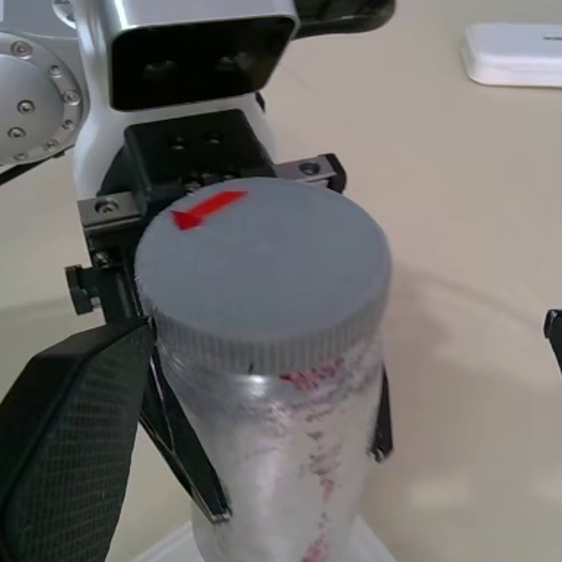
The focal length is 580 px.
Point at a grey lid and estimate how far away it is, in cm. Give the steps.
Location: (270, 288)
Edge pixels: (137, 268), (389, 283)
Size in the image = √((389 − 137)² + (283 − 268)²) = 252 px
True size ≈ 4.7 cm
Depth = focal length × true size / size in the image = 580 × 4.7 / 252 = 10.8 cm
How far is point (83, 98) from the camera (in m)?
0.207
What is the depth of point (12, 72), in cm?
18.9
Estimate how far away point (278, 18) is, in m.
0.119
